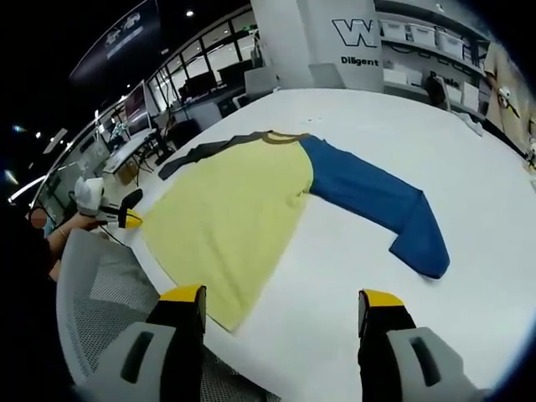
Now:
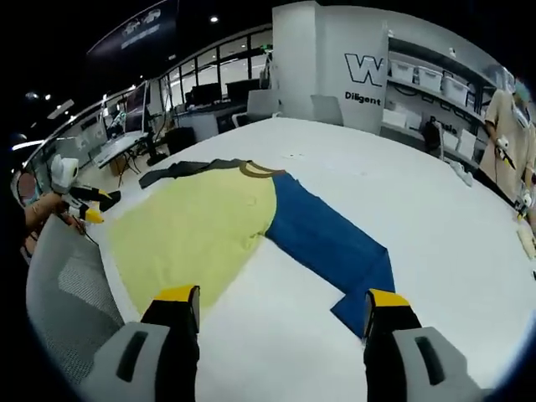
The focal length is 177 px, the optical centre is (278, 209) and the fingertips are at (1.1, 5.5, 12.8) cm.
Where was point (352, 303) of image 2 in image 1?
[406, 242]
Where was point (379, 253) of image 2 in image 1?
[417, 195]
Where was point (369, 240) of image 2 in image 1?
[405, 185]
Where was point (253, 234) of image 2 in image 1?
[298, 192]
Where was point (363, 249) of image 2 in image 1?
[401, 193]
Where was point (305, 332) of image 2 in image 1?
[371, 275]
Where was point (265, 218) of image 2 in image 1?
[305, 176]
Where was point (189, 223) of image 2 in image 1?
[226, 197]
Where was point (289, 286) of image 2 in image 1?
[346, 234]
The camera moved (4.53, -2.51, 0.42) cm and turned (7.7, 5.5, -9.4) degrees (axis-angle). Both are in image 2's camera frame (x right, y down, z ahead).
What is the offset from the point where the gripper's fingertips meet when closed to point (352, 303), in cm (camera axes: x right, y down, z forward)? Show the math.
Same point in image 1: (406, 242)
Lens distortion: too large to triangulate
Depth ≈ 18.7 cm
Right of the camera ≈ 9.3 cm
Down from the camera ≈ 11.8 cm
Offset = (right, down, depth) − fingertips = (9.3, 11.8, 18.7) − (1.1, 5.5, 12.8) = (8.2, 6.3, 5.9) cm
Between the fingers? no
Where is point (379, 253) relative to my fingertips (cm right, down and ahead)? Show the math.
Same point in image 1: (417, 195)
Lens distortion: too large to triangulate
Depth ≈ 24.7 cm
Right of the camera ≈ 16.4 cm
Down from the camera ≈ 7.0 cm
Offset = (right, down, depth) − fingertips = (16.4, 7.0, 24.7) − (1.1, 5.5, 12.8) = (15.3, 1.5, 11.9) cm
Between the fingers? no
